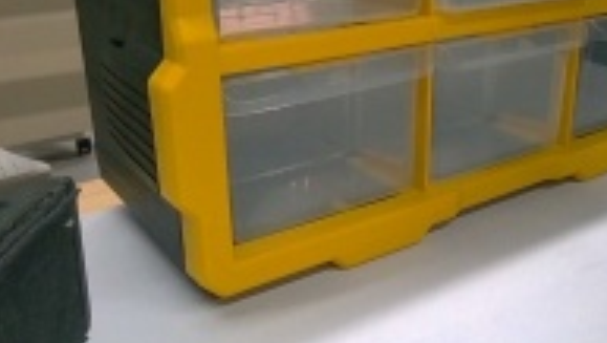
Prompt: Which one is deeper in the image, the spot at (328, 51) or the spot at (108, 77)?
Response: spot at (108, 77)

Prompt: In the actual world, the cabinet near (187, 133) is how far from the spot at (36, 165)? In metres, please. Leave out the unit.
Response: 1.218

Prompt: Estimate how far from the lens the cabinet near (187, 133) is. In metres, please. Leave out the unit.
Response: 0.277

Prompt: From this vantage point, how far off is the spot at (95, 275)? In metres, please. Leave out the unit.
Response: 0.349

